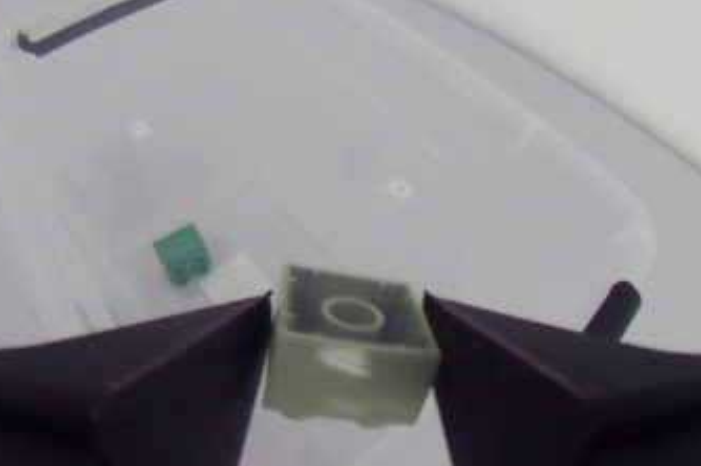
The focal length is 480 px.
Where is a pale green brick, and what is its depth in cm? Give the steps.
Position in the image: (353, 343)
Opposite edges: (273, 338), (438, 361)
Size in pixels = sqrt((438 - 273)^2 + (361 - 338)^2) = 167 px
True size: about 3.6 cm
Distance = focal length * true size / size in pixels = 480 * 3.6 / 167 = 10.3 cm
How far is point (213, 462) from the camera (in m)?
0.075
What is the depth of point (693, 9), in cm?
35.7
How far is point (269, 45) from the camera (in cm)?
29.4
